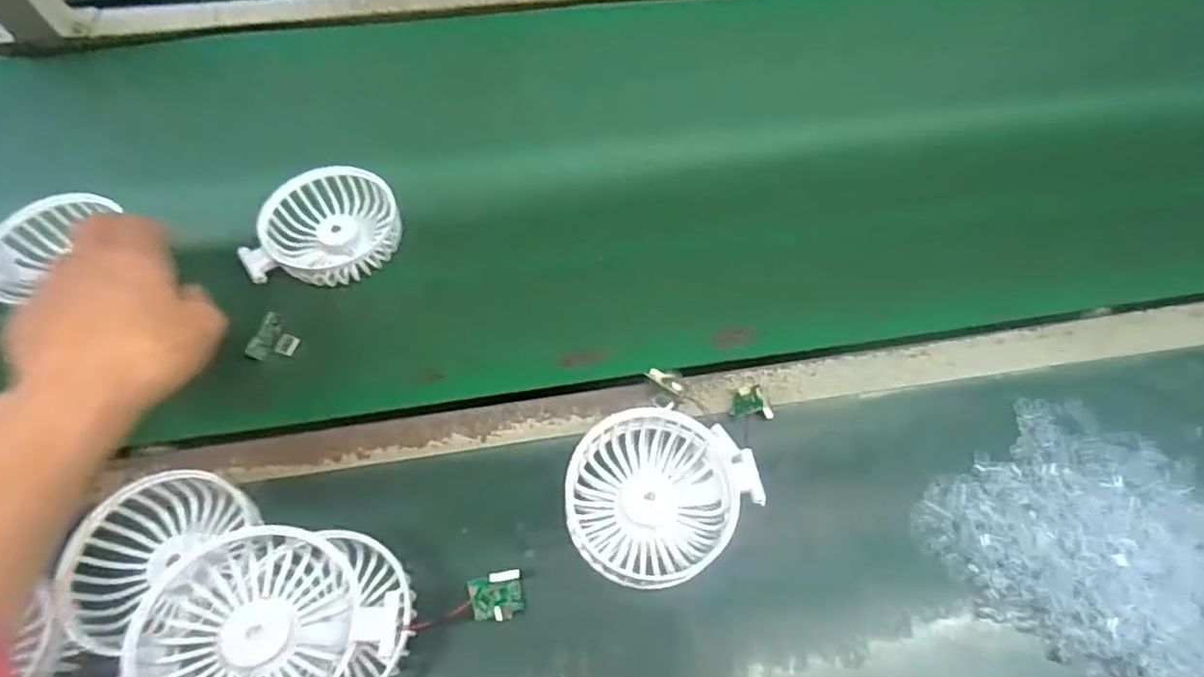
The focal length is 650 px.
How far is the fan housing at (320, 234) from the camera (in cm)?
46.8
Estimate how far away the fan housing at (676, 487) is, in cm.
35.8
